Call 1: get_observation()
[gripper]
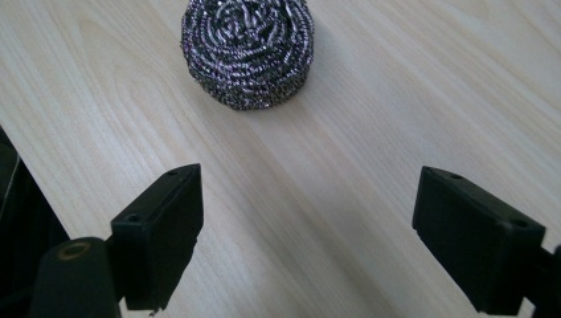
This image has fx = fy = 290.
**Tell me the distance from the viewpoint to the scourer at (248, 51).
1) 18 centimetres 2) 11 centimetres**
2

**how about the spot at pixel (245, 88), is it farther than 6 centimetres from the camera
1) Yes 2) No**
1

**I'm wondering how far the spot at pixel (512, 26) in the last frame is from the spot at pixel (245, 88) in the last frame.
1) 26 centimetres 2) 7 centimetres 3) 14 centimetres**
3

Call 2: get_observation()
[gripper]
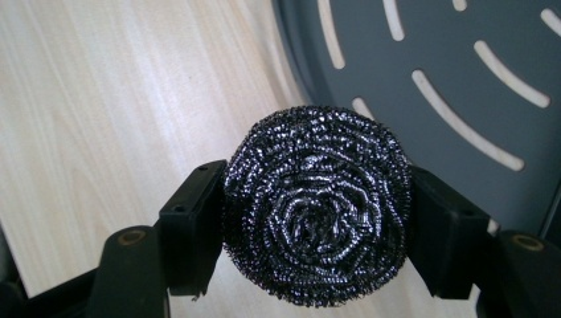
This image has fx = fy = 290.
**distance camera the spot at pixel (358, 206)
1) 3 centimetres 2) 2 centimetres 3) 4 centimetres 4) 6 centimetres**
4

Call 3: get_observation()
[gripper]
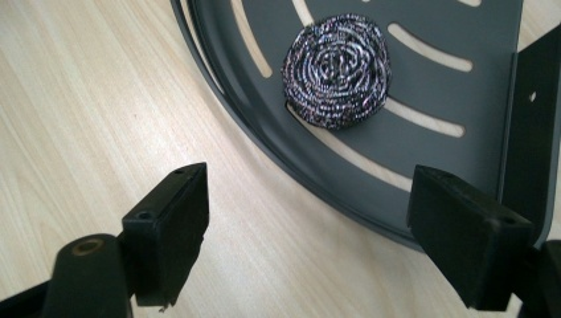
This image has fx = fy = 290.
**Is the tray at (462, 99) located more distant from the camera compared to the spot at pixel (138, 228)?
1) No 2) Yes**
2

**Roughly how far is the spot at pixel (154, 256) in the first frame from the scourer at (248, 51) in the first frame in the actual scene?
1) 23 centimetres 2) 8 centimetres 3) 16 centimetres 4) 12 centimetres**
2

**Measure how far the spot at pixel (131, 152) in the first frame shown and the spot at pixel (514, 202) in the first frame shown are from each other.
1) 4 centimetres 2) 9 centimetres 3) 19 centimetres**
3

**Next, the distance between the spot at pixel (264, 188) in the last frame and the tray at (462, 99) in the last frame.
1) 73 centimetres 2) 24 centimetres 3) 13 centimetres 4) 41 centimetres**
3

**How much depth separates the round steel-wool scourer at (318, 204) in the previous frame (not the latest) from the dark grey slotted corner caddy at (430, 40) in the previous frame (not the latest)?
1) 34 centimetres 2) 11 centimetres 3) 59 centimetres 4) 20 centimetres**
2

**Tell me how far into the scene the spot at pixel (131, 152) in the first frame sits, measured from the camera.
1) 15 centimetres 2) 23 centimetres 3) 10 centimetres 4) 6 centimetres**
1

